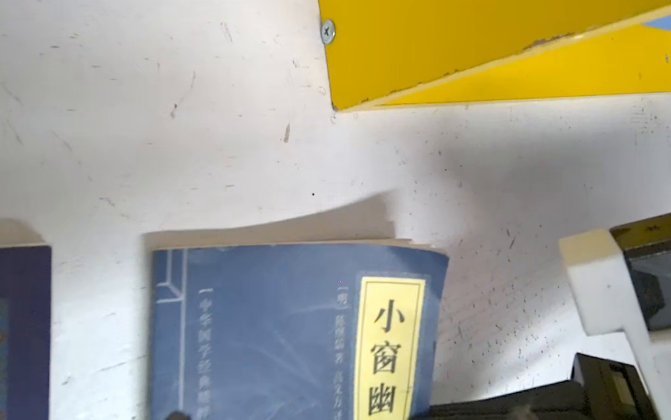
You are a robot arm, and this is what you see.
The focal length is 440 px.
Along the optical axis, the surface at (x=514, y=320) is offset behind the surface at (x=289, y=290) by 12.3 centimetres.
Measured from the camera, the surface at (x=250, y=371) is 18.0 centimetres away.
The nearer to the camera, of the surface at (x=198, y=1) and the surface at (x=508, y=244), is the surface at (x=198, y=1).
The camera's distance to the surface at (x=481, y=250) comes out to 29.1 centimetres.
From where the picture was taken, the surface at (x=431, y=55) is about 16.7 centimetres away.
